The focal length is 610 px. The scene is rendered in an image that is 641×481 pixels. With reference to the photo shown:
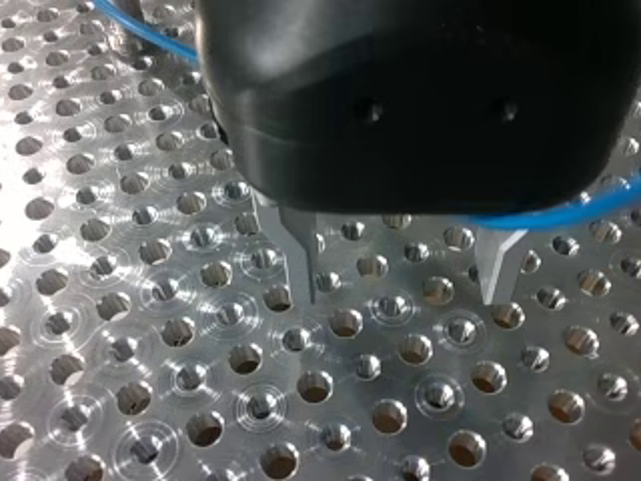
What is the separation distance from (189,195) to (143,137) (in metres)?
0.031

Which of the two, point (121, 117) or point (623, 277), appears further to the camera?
point (121, 117)

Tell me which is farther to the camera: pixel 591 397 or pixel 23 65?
pixel 23 65

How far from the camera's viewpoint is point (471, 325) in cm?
16.5

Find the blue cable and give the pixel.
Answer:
(629, 189)

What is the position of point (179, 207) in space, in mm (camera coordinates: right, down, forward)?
(-44, -10, 193)

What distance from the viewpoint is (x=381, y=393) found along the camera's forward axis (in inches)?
6.06

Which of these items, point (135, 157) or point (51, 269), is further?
point (135, 157)

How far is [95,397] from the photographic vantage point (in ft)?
0.511

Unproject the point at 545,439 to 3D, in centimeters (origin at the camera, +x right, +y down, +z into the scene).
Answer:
(5.5, 4.9, 14.5)

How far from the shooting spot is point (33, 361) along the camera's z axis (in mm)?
162

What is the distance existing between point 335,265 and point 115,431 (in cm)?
7.2

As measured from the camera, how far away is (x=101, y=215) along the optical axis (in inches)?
7.48

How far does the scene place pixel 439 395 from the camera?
0.154 m

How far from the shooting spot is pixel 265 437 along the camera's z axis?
14.8 centimetres

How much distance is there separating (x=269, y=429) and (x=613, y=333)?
0.096 meters

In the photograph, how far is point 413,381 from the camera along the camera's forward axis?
0.510 ft

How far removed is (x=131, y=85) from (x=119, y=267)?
0.078 m
